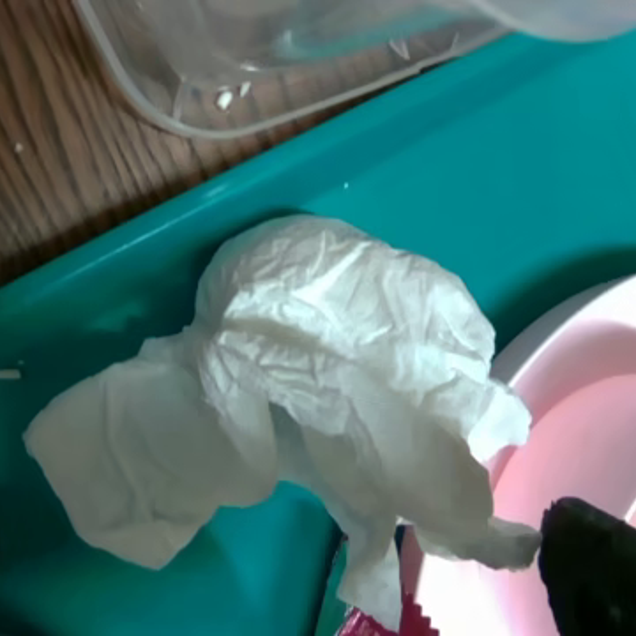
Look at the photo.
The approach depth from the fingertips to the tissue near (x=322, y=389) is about 1.4 centimeters.
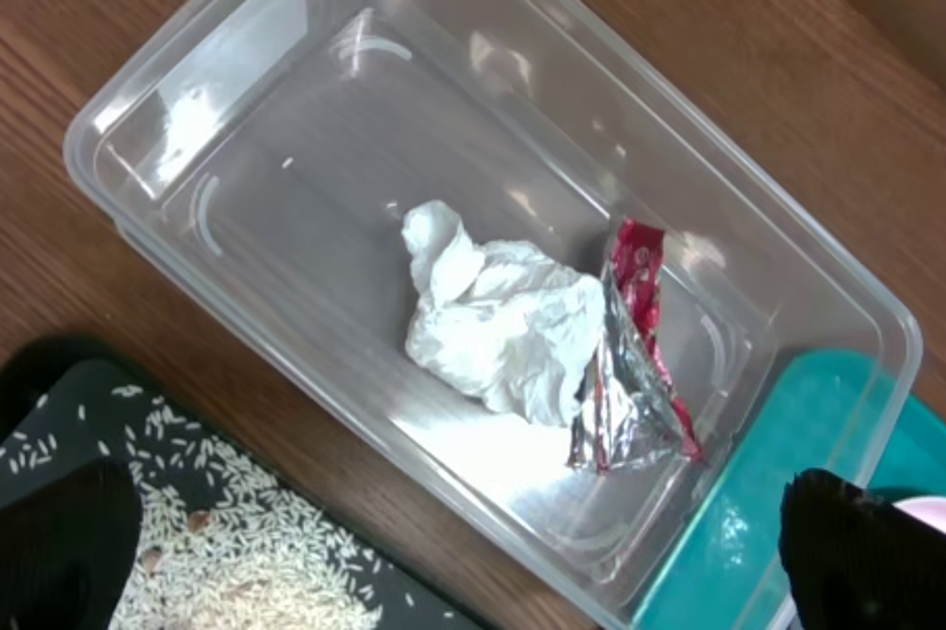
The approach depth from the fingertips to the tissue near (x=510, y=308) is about 20.3 centimeters.
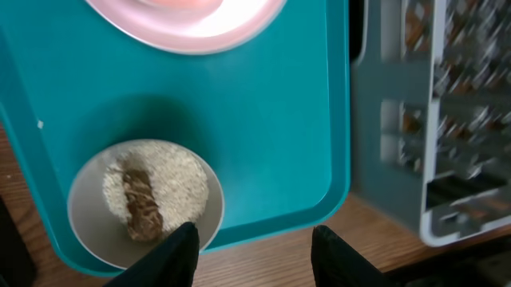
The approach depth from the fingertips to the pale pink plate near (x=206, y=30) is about 16.6 centimeters.
